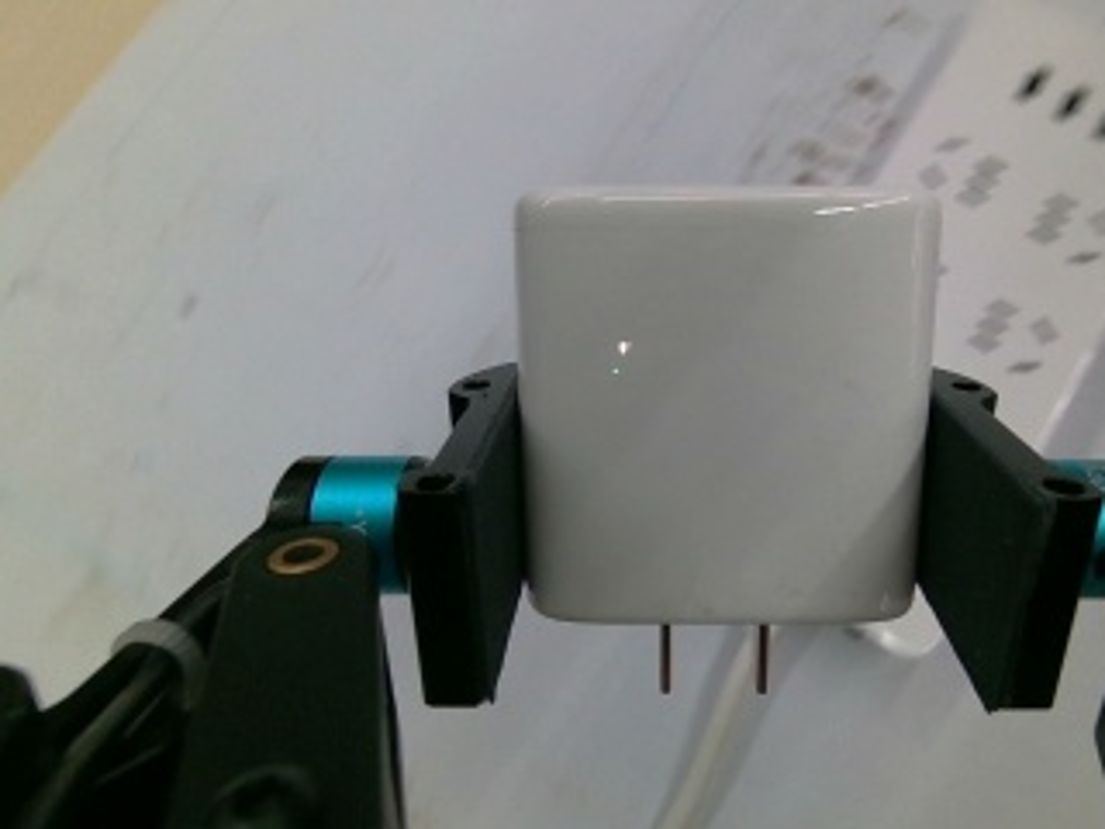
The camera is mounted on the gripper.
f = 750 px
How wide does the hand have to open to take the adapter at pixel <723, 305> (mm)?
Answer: 49 millimeters
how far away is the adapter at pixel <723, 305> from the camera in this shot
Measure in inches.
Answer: 3.4 inches
